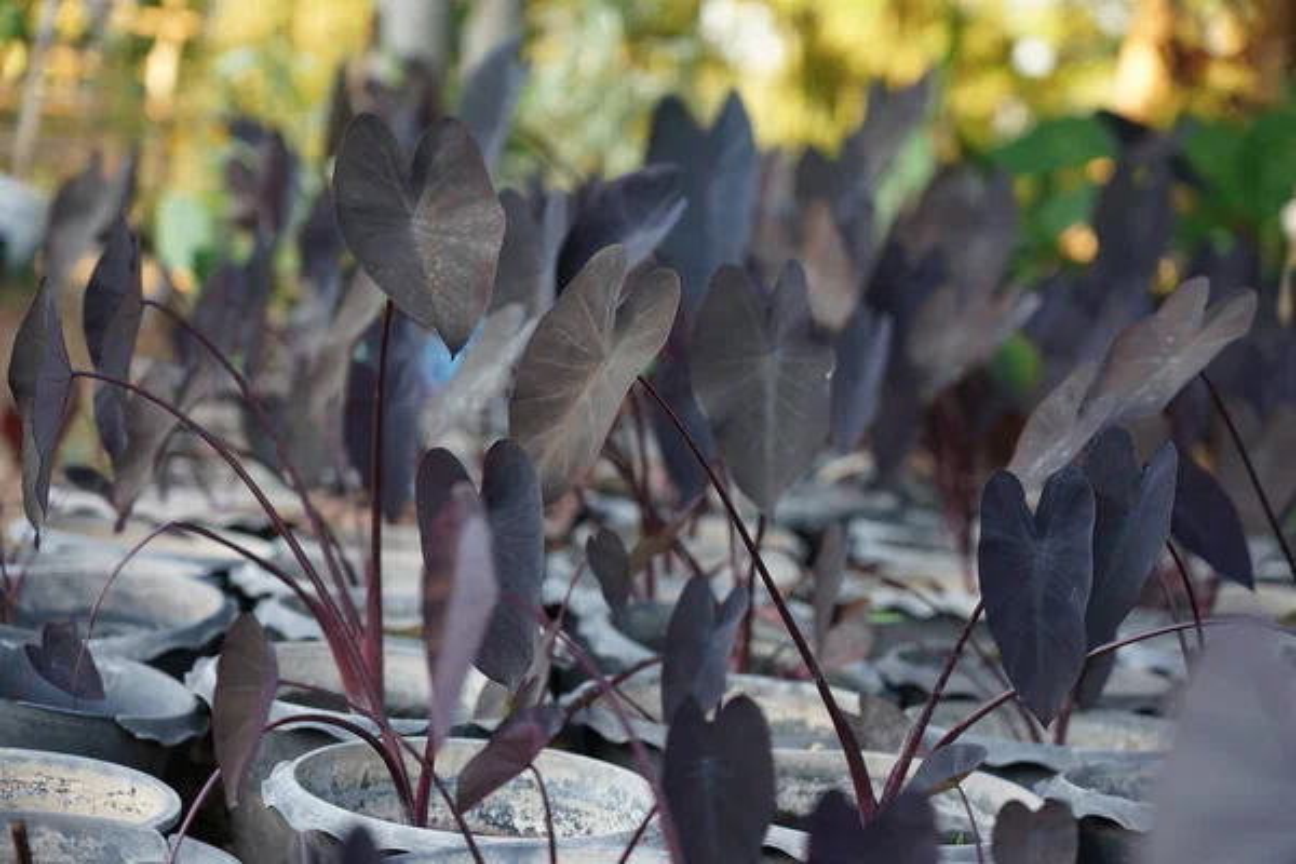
Along its longest axis, how long is the plant pot at x=495, y=821?
Answer: Approx. 0.9 feet.
how long the pot rim at x=422, y=837 in real life
Answer: Approx. 0.8 feet.
Longest visible extent of the plant stem at x=787, y=618?
Answer: Approx. 1.0 feet.
Distance, the pot rim at x=422, y=837 to the plant pot at x=495, y=821?
Answer: Approx. 0.8 feet.
